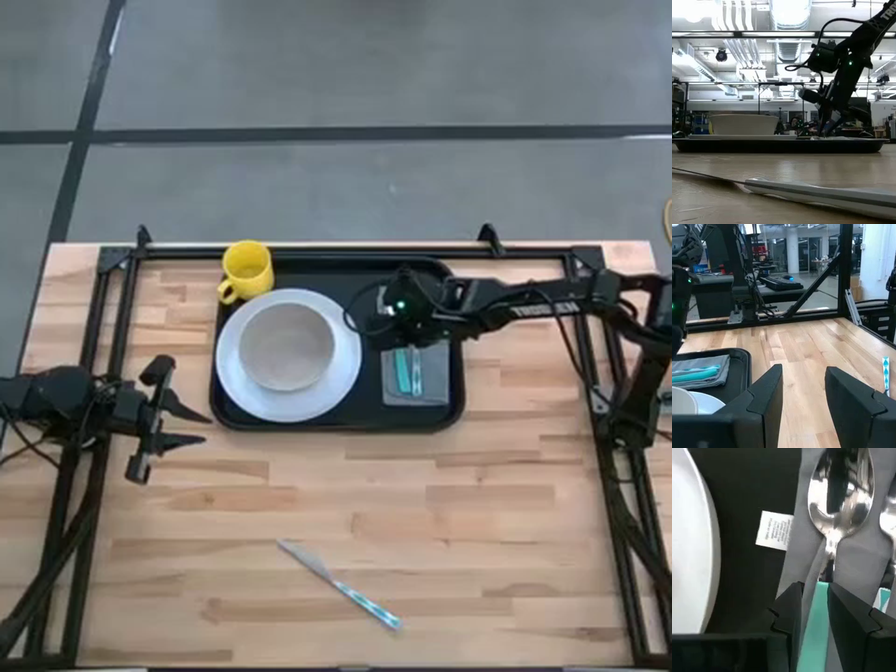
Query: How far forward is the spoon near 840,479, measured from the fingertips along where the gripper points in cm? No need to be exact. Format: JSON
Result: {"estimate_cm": 3}
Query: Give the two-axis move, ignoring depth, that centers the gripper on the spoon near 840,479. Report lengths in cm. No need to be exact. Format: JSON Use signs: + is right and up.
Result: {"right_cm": 1, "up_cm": 6}
